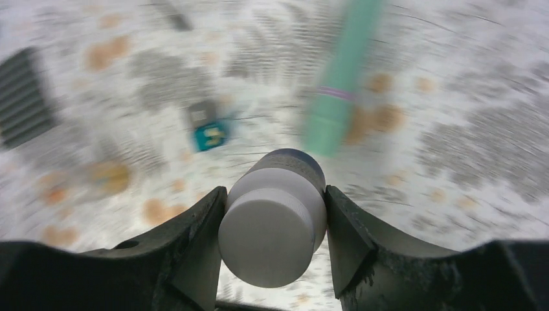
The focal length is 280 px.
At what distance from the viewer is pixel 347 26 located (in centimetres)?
28.3

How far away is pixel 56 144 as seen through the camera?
0.437 meters

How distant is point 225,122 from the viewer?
0.356 metres

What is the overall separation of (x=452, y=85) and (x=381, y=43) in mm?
84

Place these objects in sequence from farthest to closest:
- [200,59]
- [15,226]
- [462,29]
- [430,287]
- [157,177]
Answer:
[15,226] → [157,177] → [200,59] → [462,29] → [430,287]

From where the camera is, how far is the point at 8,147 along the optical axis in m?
0.462

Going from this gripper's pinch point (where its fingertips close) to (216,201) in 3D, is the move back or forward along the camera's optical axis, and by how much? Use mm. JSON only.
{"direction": "back", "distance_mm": 29}

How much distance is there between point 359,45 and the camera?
0.902 ft

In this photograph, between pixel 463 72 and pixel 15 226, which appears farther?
pixel 15 226

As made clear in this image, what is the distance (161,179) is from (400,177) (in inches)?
12.13

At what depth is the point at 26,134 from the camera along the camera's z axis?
448 mm

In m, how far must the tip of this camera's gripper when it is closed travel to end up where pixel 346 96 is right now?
0.168

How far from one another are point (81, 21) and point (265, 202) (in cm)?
46.2

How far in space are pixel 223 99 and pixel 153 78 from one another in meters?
0.109

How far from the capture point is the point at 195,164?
0.373m

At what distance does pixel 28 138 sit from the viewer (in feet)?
1.473

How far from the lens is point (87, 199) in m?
0.348

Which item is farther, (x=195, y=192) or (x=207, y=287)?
(x=195, y=192)

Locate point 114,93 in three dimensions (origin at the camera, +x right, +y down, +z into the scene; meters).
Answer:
(-0.234, -0.093, 0.398)

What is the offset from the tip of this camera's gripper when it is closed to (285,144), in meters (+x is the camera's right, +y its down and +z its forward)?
(0.011, -0.035, 0.188)

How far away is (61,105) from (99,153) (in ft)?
0.331

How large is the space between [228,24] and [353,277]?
1.099 feet

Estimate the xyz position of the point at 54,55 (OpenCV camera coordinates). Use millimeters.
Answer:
(-339, -157, 422)

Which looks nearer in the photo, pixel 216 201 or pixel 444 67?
pixel 216 201

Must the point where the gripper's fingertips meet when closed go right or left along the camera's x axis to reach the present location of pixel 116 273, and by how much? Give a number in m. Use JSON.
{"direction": "left", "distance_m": 0.027}

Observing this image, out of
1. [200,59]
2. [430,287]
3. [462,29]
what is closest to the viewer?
[430,287]

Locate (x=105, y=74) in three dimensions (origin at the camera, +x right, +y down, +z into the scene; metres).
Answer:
(-0.248, -0.122, 0.400)
